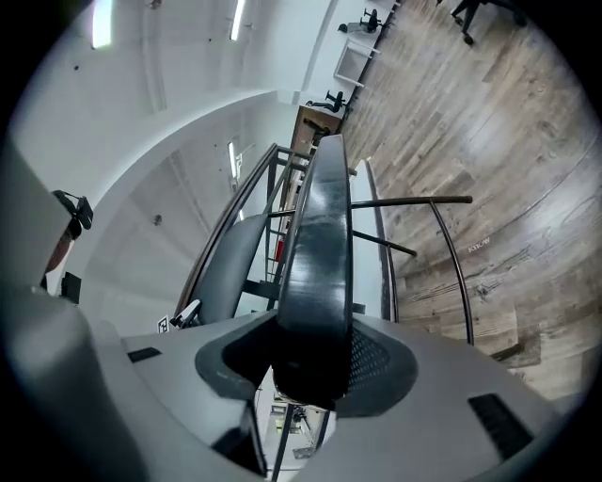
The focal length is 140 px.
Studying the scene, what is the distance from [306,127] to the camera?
12.611ft

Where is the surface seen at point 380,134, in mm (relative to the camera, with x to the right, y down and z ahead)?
(828, -1165, 1205)

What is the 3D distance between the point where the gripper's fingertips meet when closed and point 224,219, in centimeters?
81.0

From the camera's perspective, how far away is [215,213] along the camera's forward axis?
4.65 meters

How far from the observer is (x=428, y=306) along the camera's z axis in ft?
1.50

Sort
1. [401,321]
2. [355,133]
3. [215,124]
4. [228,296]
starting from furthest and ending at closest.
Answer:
[215,124]
[355,133]
[401,321]
[228,296]

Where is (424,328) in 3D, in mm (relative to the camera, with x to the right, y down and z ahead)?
(508, 359, 435)

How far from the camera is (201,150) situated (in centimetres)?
281.2

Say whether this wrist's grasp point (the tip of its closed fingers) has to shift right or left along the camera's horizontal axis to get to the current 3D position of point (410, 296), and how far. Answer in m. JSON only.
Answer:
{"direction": "right", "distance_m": 0.518}

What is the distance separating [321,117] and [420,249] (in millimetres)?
4839

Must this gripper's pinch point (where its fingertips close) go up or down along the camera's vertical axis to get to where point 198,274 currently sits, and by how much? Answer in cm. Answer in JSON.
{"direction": "down", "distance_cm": 10.2}

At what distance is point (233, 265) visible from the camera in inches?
17.98

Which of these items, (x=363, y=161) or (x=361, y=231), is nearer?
(x=361, y=231)

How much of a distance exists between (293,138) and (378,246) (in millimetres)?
4941

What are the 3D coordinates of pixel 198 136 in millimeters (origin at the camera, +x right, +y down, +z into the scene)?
(-2509, -2531, 2454)

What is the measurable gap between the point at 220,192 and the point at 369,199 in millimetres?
5058

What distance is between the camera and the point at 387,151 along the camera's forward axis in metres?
1.05

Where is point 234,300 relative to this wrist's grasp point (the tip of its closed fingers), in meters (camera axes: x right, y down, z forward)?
(-0.209, 0.131, 0.298)

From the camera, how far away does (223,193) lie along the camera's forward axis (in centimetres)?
465.6

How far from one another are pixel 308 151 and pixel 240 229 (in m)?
5.09

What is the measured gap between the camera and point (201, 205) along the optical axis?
3723 mm

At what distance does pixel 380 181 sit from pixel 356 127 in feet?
6.32

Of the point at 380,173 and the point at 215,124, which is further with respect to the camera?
the point at 215,124

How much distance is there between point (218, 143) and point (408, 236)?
4.89 metres

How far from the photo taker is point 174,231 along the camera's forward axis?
9.779ft

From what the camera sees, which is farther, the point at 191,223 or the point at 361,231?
the point at 191,223

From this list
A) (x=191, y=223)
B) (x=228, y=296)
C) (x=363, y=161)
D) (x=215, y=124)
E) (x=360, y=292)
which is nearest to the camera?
(x=228, y=296)
